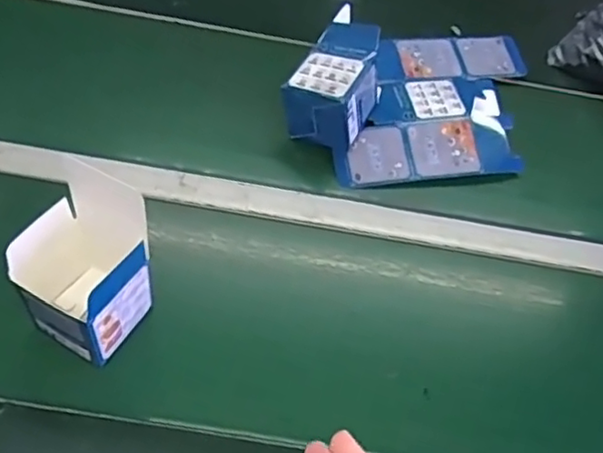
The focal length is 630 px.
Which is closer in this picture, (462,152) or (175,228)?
(175,228)

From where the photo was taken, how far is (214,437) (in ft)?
1.944

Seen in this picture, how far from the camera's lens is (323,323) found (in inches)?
25.40

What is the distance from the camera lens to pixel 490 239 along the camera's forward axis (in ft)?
2.328

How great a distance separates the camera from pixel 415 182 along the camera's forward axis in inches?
29.67

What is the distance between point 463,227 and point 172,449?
1.289ft

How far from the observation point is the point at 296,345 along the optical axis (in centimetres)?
64.7

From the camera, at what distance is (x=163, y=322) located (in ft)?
2.140

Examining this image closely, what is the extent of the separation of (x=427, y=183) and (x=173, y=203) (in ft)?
0.977

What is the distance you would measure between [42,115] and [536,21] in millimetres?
804

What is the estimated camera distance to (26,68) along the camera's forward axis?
0.830m

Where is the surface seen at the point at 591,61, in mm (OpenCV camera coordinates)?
(390, -222, 850)

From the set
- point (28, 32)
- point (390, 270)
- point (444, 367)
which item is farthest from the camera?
point (28, 32)

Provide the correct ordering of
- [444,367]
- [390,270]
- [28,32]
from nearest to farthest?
[444,367] < [390,270] < [28,32]

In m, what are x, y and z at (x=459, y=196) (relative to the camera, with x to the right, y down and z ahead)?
(0.190, -0.035, 0.757)

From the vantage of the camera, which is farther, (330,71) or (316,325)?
(330,71)

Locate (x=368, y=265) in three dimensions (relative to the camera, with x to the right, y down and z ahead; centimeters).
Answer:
(7.4, 4.3, 70.0)

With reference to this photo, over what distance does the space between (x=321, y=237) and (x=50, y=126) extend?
0.421 meters

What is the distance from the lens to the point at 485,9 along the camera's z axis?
1061 mm

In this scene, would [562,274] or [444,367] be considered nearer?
[444,367]

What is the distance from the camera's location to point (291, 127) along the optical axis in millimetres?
760

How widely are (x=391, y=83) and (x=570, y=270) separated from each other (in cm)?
31.5

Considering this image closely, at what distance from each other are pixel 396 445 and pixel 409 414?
0.032 meters
